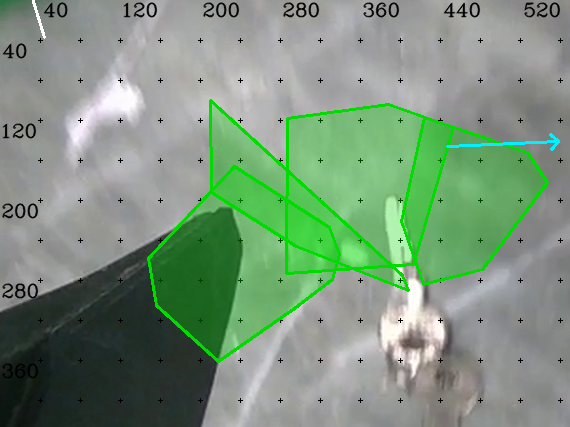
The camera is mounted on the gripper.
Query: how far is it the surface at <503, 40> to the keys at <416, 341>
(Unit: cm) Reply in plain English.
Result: The vector from the surface at <503, 40> to the keys at <416, 341> has a length of 8.6 cm.
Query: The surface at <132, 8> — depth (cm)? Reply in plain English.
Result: From the viewpoint of this photo, the surface at <132, 8> is 23.6 cm away.
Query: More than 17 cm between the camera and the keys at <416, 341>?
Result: Yes.
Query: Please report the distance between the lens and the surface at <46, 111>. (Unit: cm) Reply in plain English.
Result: In this image, the depth of the surface at <46, 111> is roughly 25.6 cm.
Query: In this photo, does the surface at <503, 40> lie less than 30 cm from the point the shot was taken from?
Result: Yes.
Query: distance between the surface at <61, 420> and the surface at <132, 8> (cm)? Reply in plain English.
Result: The straight-line distance between the surface at <61, 420> and the surface at <132, 8> is 16.3 cm.
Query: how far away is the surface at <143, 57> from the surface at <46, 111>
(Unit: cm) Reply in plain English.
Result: The surface at <46, 111> and the surface at <143, 57> sit about 3.7 cm from each other.
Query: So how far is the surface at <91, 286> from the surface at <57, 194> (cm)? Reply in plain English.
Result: The 3D distance between the surface at <91, 286> and the surface at <57, 194> comes to 15.4 cm.
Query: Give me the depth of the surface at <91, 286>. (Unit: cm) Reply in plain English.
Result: The surface at <91, 286> appears at a camera distance of 11.5 cm.
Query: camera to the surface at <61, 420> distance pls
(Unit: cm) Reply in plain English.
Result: Judging by eye, the surface at <61, 420> is 9.5 cm from the camera.
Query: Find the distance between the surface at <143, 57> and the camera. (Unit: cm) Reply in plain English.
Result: The estimated depth of the surface at <143, 57> from the camera is 23.9 cm.
